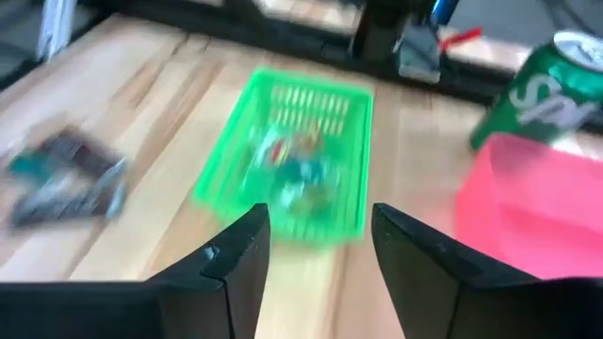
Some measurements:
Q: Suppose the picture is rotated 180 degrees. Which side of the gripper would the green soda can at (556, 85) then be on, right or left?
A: left
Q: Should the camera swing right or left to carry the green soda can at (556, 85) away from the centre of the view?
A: left
